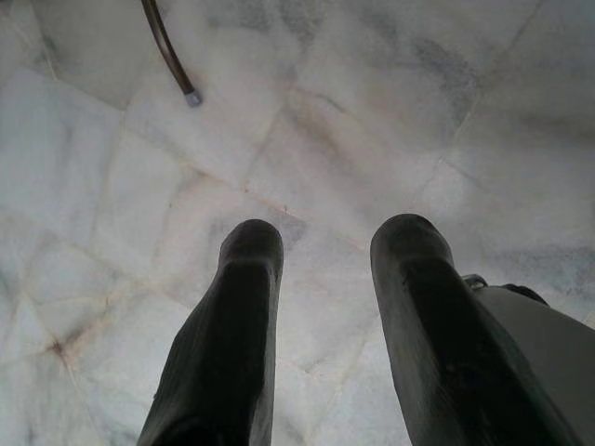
Q1. Depth to the floor at column 372, row 111, please. I need it in inches. Answer in JSON.
A1. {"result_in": 23.4}

Q2. What is the direct line distance between pixel column 419, row 52 and the floor at column 372, row 111 in inches? Answer in JSON.
A2. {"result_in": 4.4}

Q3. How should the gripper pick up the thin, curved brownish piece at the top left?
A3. Pinch it gently across its thin width.

Q4. Guess how far pixel column 393, row 183 is from the lens. I need it in inches. Answer in JSON.
A4. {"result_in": 23.5}

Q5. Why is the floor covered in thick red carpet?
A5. It isn't; it's pale, veined stone.

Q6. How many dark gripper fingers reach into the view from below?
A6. There are two dark gripper fingers.

